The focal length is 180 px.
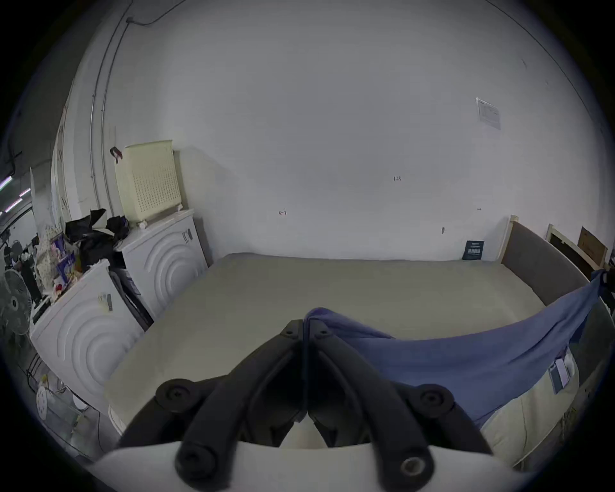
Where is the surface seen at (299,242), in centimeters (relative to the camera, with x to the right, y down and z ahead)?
(-5.0, -2.5, 110.3)

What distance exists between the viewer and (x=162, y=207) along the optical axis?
0.877 m

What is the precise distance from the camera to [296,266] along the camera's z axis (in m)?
1.008

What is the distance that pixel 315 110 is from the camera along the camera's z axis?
763mm

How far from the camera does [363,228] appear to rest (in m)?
0.995

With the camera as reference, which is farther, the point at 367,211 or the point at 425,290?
the point at 367,211

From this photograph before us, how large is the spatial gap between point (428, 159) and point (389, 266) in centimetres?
63.6

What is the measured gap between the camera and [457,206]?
82.2cm

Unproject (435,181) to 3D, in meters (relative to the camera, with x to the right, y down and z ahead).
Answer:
(0.701, -0.361, 0.798)

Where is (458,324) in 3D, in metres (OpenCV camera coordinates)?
(0.594, 0.309, 0.511)

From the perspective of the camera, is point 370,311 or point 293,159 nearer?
point 370,311

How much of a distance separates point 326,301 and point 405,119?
0.984m

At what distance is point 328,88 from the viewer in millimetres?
695

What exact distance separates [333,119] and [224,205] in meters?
0.836

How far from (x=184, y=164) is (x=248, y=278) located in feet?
3.111

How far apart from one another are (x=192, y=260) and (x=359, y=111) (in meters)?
1.304

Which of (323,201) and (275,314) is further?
(323,201)

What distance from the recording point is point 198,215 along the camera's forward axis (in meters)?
1.167

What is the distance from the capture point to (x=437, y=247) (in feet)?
3.117

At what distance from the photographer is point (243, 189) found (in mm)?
1021

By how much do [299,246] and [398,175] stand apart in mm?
711
